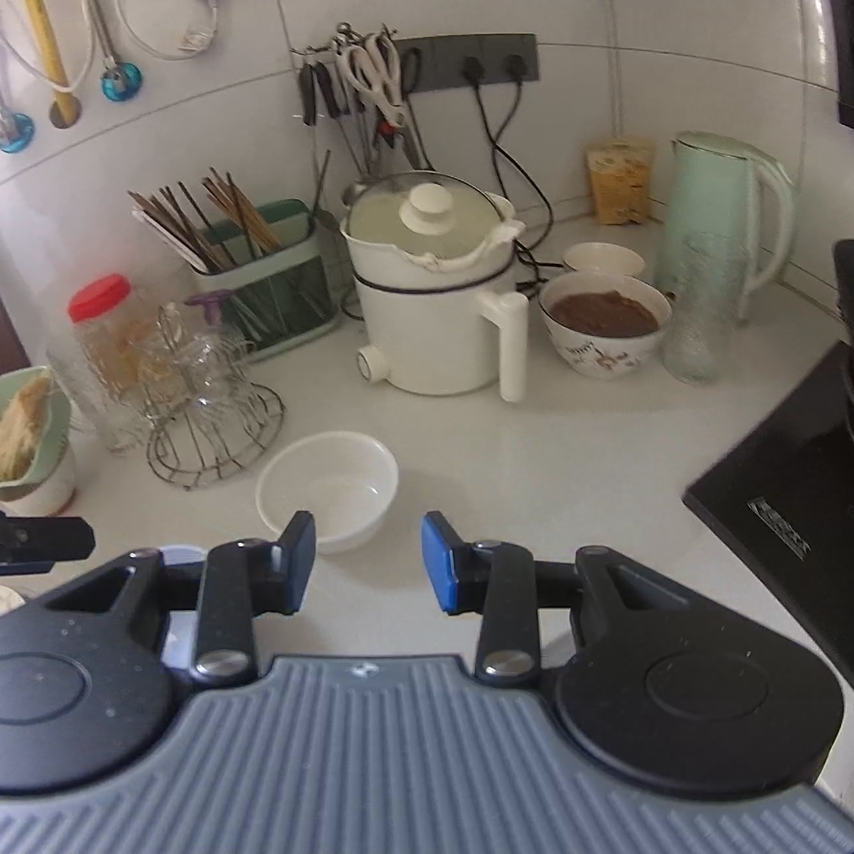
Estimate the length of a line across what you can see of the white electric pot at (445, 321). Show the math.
Real span ≈ 15.4 cm
Edges: (357, 287), (514, 287)
Span in pixels = 514 - 357 = 157 px
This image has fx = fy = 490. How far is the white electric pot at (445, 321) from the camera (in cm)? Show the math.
Distance from the camera = focal length · real span / span in pixels = 490 · 15.4 / 157 = 48.1 cm
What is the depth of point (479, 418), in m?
0.477
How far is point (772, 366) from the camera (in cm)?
44.0
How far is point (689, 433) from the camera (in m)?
0.403
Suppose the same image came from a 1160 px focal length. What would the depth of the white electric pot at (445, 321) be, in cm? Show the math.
Distance from the camera = focal length · real span / span in pixels = 1160 · 15.4 / 157 = 113.8 cm
